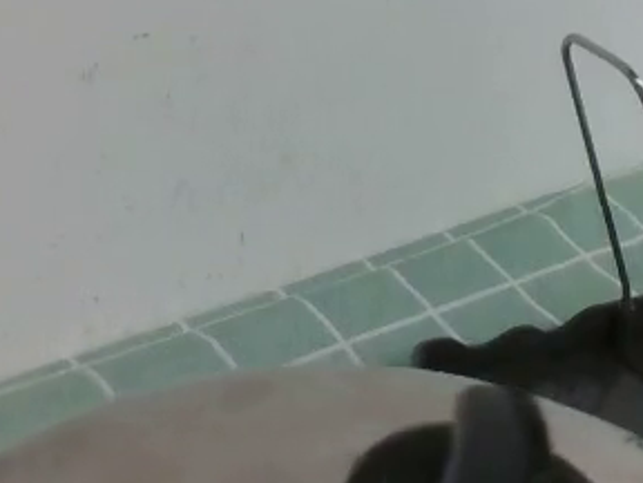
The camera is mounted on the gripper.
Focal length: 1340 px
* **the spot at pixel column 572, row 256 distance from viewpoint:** 65.1 centimetres.
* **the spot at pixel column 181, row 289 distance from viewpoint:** 56.0 centimetres.
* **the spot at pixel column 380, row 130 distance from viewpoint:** 58.5 centimetres.
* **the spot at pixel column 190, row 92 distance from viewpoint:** 50.9 centimetres.
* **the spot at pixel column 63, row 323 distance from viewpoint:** 52.8 centimetres.
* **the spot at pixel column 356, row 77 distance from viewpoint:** 55.9 centimetres.
